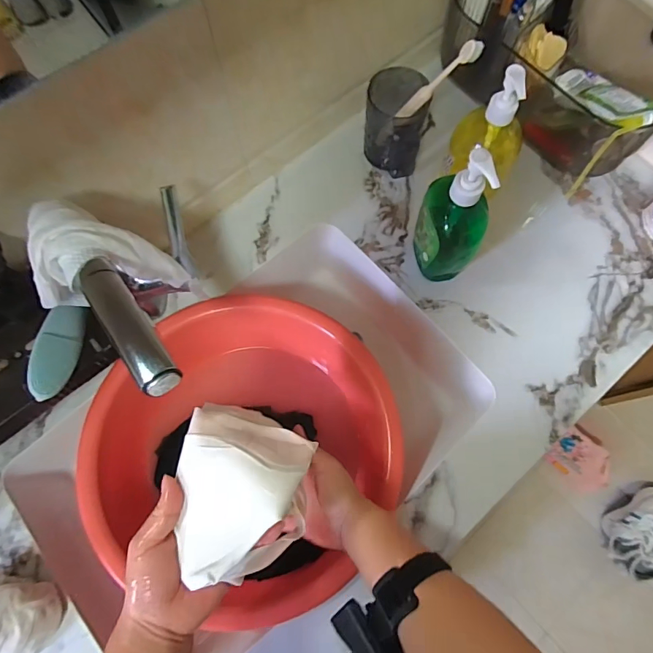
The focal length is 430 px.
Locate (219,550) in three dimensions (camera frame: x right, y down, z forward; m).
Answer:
(-0.084, 0.178, 0.336)

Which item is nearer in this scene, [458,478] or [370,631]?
[370,631]

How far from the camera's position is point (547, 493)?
1.182 meters

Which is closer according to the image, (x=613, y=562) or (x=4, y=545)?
(x=4, y=545)

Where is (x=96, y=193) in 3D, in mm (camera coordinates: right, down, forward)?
(-232, -133, 448)

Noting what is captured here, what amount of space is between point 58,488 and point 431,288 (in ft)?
1.804

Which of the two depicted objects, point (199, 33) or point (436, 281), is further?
point (436, 281)

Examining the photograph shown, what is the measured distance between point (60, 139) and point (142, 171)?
0.253 feet

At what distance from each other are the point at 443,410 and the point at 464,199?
294 millimetres

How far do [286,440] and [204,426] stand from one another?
0.073 meters

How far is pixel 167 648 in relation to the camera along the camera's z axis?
0.322 metres

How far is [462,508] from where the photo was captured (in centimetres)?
47.0

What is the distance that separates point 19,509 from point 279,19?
585mm

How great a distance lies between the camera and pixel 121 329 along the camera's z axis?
32.2 cm

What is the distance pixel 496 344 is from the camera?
52.8 centimetres

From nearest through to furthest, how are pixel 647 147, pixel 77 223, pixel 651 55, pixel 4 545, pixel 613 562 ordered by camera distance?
pixel 77 223, pixel 4 545, pixel 651 55, pixel 647 147, pixel 613 562

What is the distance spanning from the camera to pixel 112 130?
1.290 ft

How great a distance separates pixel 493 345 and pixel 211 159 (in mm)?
402

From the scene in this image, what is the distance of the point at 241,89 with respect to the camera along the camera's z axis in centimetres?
46.0

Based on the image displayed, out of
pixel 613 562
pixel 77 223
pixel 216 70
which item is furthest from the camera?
pixel 613 562

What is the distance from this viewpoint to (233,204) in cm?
59.1

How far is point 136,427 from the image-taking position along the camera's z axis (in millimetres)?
553

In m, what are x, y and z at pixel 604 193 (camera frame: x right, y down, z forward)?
(0.386, -0.182, 0.598)
